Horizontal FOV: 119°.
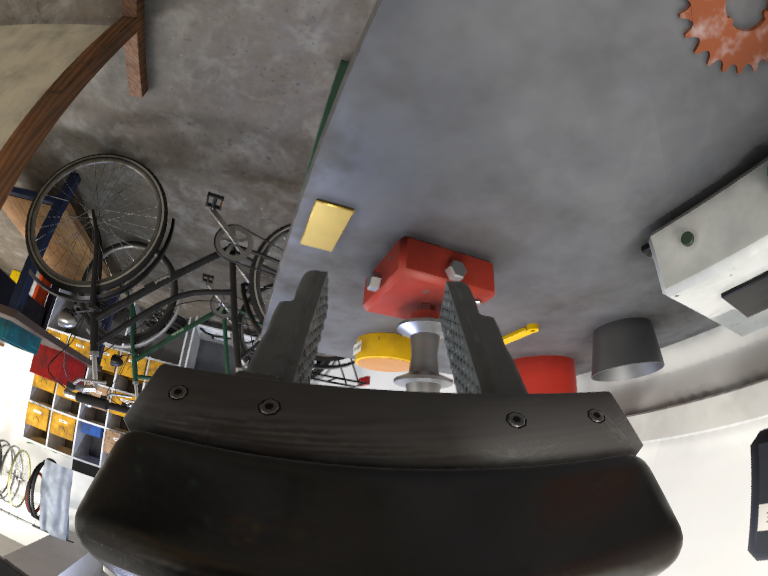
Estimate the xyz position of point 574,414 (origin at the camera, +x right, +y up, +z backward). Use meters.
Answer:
(0.042, -0.028, -0.071)

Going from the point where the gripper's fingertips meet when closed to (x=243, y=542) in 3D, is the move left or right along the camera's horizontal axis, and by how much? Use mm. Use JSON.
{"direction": "left", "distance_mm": 21}

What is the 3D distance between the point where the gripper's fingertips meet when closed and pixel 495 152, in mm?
131

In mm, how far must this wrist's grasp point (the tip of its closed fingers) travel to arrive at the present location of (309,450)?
108

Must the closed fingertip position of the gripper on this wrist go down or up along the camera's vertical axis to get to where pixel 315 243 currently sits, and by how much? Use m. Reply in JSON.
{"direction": "up", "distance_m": 0.044}

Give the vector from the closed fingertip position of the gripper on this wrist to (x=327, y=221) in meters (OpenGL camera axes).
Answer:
(-0.048, 0.059, -0.138)

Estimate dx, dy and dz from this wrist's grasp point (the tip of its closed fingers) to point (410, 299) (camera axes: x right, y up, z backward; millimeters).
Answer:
(24, -7, -181)

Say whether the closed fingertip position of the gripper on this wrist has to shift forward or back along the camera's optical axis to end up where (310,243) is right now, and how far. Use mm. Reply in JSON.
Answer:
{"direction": "forward", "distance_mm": 172}

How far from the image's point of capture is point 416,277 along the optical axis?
30.6 centimetres

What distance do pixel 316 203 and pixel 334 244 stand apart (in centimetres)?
6.0

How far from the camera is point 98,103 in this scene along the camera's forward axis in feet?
3.498

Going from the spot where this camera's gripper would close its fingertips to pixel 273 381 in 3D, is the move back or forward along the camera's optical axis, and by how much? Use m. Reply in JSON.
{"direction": "back", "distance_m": 0.089}

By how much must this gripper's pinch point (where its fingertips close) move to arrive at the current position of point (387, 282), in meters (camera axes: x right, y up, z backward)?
(0.002, 0.008, -0.161)

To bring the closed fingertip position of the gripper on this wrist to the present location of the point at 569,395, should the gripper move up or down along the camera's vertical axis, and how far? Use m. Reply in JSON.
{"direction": "down", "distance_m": 0.022}

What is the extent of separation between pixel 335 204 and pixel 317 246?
0.218 ft

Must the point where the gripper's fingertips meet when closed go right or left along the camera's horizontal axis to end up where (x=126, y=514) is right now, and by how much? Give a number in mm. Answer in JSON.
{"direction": "left", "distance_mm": 41}

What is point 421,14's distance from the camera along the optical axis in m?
0.143

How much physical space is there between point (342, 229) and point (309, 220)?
0.097 feet

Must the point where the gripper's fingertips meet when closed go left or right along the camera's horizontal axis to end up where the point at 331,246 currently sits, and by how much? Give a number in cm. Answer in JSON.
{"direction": "left", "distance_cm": 4.9}

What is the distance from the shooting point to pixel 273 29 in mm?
889
